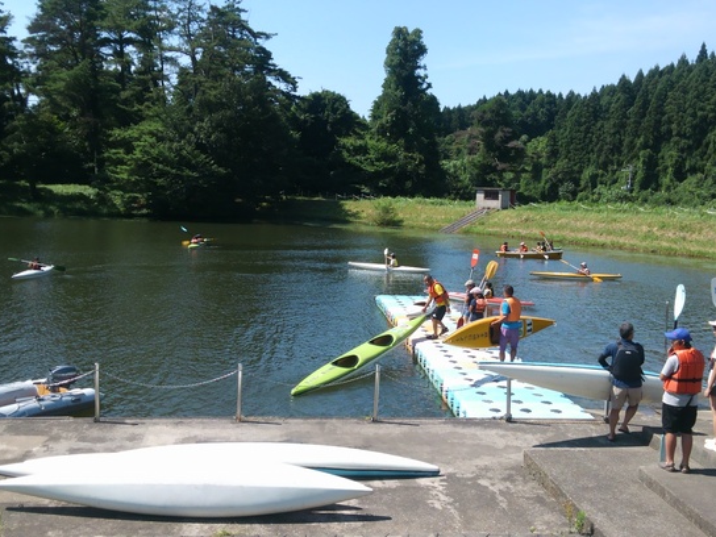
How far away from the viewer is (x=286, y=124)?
248ft

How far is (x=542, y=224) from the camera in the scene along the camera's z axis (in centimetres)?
5995

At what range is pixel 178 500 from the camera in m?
7.18

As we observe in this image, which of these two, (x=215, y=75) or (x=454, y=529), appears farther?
(x=215, y=75)

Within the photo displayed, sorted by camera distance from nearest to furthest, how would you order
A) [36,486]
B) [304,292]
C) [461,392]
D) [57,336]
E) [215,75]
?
[36,486] < [461,392] < [57,336] < [304,292] < [215,75]

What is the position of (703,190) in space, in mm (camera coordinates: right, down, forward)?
(41139, -9326, 77796)

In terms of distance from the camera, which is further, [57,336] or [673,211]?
[673,211]

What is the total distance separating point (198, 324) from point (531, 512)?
16.1 m

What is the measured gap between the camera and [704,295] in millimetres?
30057

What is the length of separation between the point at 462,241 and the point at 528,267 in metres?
15.8

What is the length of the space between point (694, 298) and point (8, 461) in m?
28.7

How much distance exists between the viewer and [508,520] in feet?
24.6

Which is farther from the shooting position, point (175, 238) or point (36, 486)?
point (175, 238)

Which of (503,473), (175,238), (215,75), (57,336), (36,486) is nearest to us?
(36,486)

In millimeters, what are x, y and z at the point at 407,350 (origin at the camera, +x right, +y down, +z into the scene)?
(1450, 2427, 18962)

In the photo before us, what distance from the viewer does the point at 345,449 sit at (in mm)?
8671

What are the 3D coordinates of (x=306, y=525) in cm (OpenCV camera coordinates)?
(-59, 289, 719)

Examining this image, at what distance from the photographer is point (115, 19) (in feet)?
239

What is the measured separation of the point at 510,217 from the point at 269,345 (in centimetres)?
4724

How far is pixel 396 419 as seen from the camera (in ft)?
36.0

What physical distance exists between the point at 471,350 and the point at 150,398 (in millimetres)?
8566

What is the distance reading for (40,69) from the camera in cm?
7563

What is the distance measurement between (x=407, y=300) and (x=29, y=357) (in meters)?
13.7
